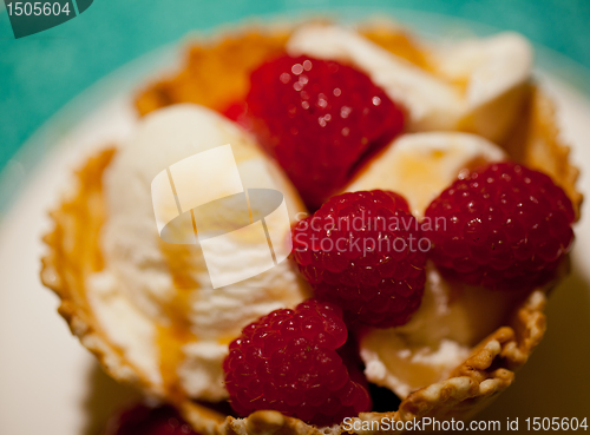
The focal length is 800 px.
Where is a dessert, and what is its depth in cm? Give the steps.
Position in the image: (378, 160)
Edge pixels: (66, 316), (562, 146)
Apparent size = √((562 − 66)² + (316 − 146)²) = 524 px
True size ≈ 8.3 cm
Depth = focal length × true size ÷ apparent size = 800 × 8.3 ÷ 524 = 12.7 cm
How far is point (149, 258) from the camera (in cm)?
12.6
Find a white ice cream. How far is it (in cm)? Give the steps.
Position in the image: (157, 261)
Edge pixels: (178, 105), (190, 395)
Apparent size = √((190 − 178)² + (395 − 105)²) = 290 px
True size ≈ 4.6 cm
Depth = focal length × true size ÷ apparent size = 800 × 4.6 ÷ 290 = 12.7 cm
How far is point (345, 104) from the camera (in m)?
0.129
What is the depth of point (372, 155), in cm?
13.4
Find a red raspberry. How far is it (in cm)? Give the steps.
Position in the image: (319, 120)
Edge pixels: (251, 79), (371, 151)
Apparent size = √((371 − 251)² + (151 − 79)²) = 140 px
True size ≈ 2.3 cm
Depth = focal length × true size ÷ apparent size = 800 × 2.3 ÷ 140 = 13.1 cm
